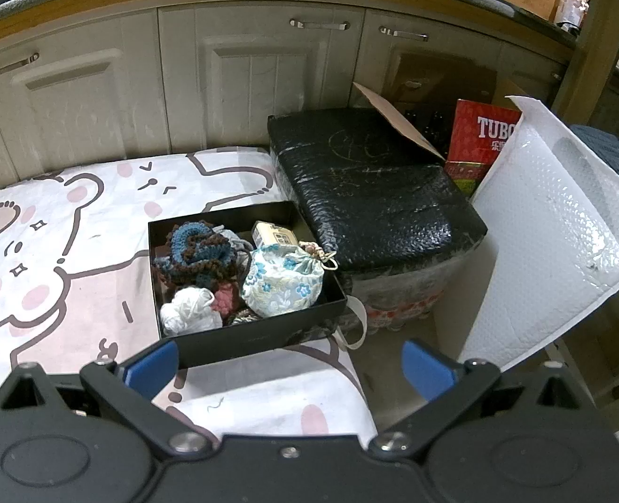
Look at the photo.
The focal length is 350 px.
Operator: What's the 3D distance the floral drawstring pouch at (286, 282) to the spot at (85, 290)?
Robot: Roughly 0.270 metres.
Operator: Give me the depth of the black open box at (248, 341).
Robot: Roughly 0.354 metres.
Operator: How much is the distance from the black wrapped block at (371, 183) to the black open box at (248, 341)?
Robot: Roughly 0.272 metres.
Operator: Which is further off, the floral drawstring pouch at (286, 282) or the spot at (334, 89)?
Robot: The spot at (334, 89).
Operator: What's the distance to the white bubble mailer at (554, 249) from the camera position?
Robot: Roughly 0.373 metres.
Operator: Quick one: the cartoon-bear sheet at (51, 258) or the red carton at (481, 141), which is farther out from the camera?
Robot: The red carton.
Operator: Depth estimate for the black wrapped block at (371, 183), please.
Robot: Roughly 0.481 metres.
